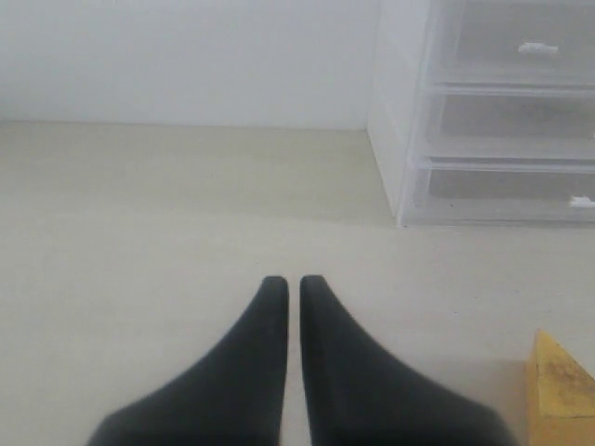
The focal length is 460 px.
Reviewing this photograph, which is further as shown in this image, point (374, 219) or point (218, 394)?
point (374, 219)

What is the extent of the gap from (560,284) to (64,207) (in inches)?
19.33

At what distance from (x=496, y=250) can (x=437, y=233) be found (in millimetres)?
57

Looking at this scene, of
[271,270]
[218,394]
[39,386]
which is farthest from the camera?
[271,270]

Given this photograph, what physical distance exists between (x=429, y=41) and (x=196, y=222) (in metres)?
0.278

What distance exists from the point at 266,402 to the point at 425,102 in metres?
0.382

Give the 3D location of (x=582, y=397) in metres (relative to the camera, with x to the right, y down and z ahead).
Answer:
(0.169, 0.115, 0.272)

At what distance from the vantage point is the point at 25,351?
0.331 metres

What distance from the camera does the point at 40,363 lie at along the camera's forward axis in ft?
1.058

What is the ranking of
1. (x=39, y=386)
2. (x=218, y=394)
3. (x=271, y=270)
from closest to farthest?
(x=218, y=394), (x=39, y=386), (x=271, y=270)

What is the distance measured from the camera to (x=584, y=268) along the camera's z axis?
42.8 centimetres

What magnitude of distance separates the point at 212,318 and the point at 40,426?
129mm

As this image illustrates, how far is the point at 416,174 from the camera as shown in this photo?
443 millimetres

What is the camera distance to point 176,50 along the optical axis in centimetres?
63.3

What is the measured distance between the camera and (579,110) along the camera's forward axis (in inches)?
16.11

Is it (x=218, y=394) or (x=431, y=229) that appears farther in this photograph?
(x=431, y=229)

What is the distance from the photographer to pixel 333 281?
0.403m

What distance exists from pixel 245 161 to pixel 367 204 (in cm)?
17.7

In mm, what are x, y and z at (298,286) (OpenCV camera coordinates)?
(1, 20, 108)

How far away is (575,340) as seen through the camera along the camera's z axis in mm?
355

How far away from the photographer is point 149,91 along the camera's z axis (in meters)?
0.666

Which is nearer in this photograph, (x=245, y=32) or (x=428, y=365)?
(x=428, y=365)

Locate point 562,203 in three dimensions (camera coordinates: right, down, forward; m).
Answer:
(0.267, 0.002, 0.462)
